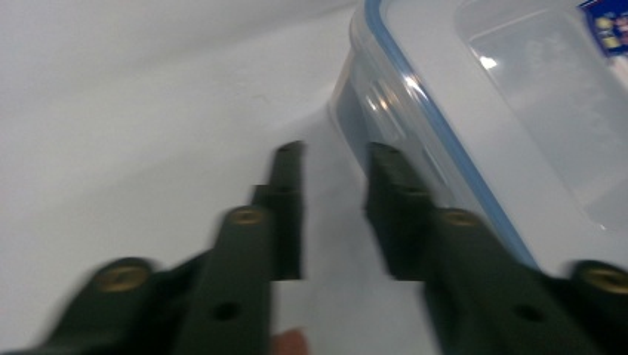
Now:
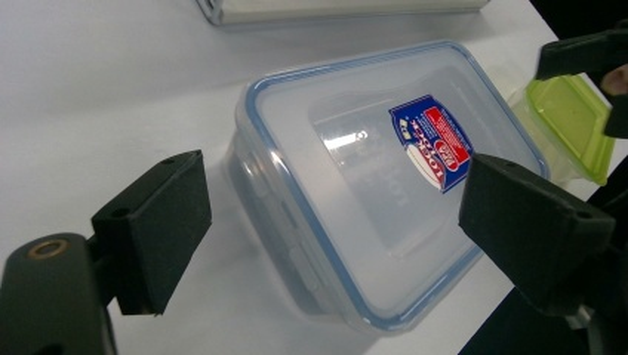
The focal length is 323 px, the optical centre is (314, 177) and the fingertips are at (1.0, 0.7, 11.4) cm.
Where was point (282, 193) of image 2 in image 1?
[422, 133]
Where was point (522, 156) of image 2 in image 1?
out of view
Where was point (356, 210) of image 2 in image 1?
[532, 157]
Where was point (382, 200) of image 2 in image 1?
[575, 142]
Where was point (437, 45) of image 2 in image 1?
out of view
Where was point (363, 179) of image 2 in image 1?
[543, 112]
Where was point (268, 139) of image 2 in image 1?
[401, 60]
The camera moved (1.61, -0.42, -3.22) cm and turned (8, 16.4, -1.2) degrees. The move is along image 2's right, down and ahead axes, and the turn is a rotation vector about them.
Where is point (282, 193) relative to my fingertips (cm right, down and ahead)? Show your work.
Same point in image 1: (422, 133)
Lens distortion: small
Without the rotation = (422, 133) rotated by (-8, -16.4, 1.2) degrees = (326, 181)
Shift in x = 326 − 282 = 44 px
Pixels from centre = 326 − 314 = 12 px
Depth = (focal length × move right − pixels from centre × move ahead) ÷ shift = (323 × 1.61 − 12 × (-3.22)) ÷ 44 = (520.03 − (-38.64)) ÷ 44 = 558.67 ÷ 44 = 12.7 cm
Right of the camera = (x − centre x) × depth ÷ focal length = (282 − 314) × 12.7 ÷ 323 = -1.3 cm
Down from the camera = (y − centre y) × depth ÷ focal length = (193 − 177) × 12.7 ÷ 323 = 0.6 cm
From the fingertips = (right, down, depth) − fingertips = (-1.3, 0.6, 12.7) − (1.0, 0.7, 11.4) = (-2.3, -0.1, 1.3) cm
Would the fingertips close on that exact spot? maybe
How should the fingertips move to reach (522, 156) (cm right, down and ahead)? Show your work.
Same point in image 1: out of view, so can't triangulate
Estimated depth ≈ 21.3 cm
Right of the camera ≈ 13.9 cm
Down from the camera ≈ -1.5 cm
From the fingertips = (right, down, depth) − fingertips = (13.9, -1.5, 21.3) − (1.0, 0.7, 11.4) = (12.9, -2.2, 9.9) cm
Would the fingertips close on that exact spot? no
